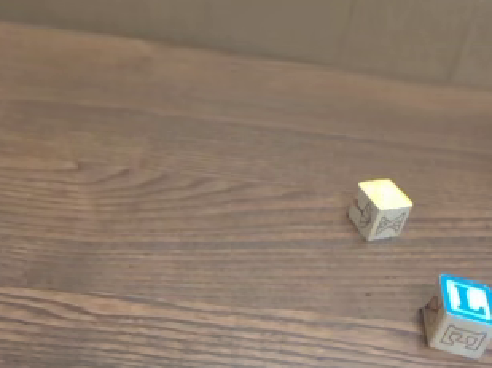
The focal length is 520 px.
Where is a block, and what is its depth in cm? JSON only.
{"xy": [459, 313], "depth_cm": 28.7}
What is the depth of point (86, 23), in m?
0.599
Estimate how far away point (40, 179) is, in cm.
37.4
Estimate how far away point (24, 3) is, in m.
0.587
